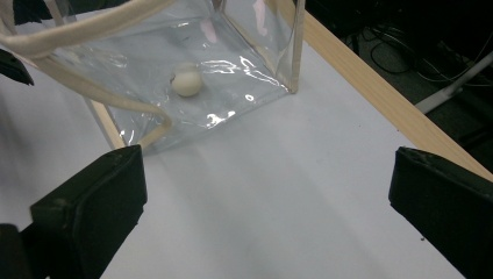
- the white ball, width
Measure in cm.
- Approx. 4.0 centimeters
